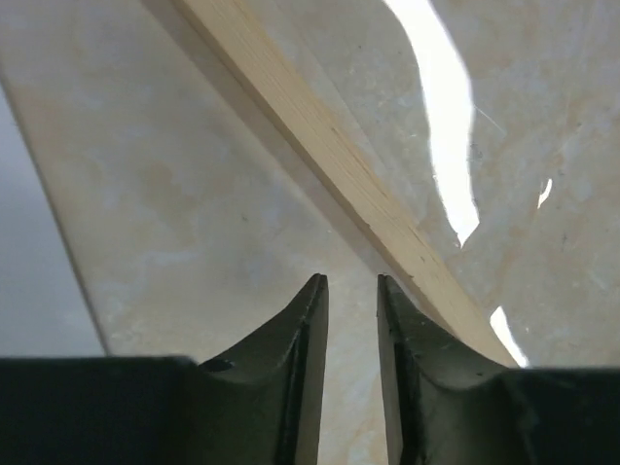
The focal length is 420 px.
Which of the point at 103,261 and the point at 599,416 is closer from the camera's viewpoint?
the point at 599,416

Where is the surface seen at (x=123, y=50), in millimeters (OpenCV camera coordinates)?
(-69, -68, 162)

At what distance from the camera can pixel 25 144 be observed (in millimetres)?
160

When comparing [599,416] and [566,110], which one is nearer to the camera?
[599,416]

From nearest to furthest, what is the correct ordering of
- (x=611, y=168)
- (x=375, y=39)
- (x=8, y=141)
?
(x=8, y=141), (x=375, y=39), (x=611, y=168)

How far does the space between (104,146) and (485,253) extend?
184 millimetres

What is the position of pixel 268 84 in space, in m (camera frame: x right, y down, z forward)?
(-0.015, -0.055, 0.159)

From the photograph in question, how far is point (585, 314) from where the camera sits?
0.245 meters

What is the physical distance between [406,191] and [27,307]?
0.163m

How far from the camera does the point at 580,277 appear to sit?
238 mm

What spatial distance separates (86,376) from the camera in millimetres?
35

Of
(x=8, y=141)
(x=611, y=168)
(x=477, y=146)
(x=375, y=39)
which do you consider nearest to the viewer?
(x=8, y=141)

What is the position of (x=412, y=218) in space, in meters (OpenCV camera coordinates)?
(0.051, -0.007, 0.204)

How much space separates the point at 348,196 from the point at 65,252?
0.365 feet

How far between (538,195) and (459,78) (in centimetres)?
8.0

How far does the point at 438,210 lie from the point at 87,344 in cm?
16.6

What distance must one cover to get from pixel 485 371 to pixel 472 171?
0.157 m

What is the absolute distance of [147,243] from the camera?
0.177 metres

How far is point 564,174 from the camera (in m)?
0.222

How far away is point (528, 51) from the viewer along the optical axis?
0.664ft

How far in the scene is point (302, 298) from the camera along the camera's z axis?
0.403 ft

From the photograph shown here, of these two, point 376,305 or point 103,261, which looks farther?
point 376,305

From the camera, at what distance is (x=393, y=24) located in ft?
0.604
